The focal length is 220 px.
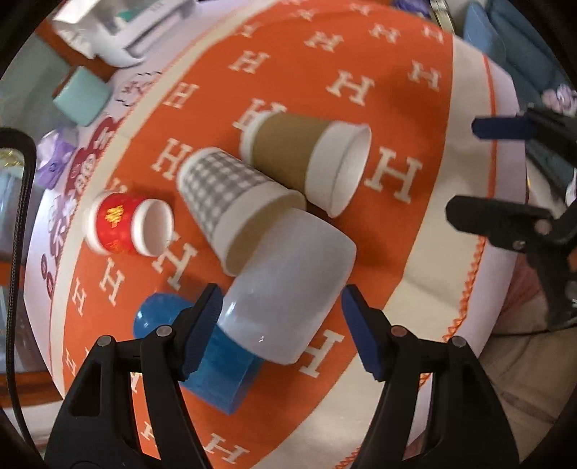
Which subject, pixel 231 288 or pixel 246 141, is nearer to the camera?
pixel 231 288

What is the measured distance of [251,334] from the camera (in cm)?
12.1

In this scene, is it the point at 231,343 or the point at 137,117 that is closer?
the point at 231,343

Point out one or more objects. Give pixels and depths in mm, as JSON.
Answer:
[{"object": "blue cup", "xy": [216, 368], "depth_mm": 122}, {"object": "red cup", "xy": [123, 223], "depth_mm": 162}, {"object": "white cup", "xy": [288, 289], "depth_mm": 127}, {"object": "brown cup", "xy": [306, 158], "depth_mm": 135}, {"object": "grey checked cup", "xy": [231, 194], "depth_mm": 133}]

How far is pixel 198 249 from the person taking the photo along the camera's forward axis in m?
0.205

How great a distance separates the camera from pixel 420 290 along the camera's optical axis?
0.530ft

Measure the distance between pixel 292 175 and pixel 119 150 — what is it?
308 millimetres

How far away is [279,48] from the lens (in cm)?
25.1

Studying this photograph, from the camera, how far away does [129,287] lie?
212 millimetres

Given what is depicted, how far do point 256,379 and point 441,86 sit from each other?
1.349 feet

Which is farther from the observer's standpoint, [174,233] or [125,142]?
[125,142]

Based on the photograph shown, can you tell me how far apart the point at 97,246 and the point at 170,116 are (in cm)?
20.0

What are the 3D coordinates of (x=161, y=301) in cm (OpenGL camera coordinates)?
(-10.1, -6.1, -15.7)

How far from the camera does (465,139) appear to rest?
0.178 metres

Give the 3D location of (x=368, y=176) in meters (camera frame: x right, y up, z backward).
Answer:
(0.078, 0.047, -0.191)

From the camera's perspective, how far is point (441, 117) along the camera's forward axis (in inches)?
7.42

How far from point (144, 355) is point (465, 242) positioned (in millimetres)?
249

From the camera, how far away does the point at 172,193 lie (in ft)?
0.736
